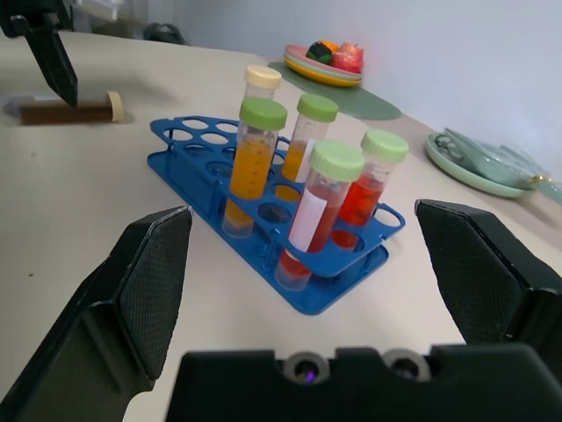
Q: Tell me how wide the green cap at (336, 160) is. Give it in m.
A: 0.031 meters.
Q: Report the depth value at the green cap at (336, 160). Give it in m.
A: 0.209 meters.
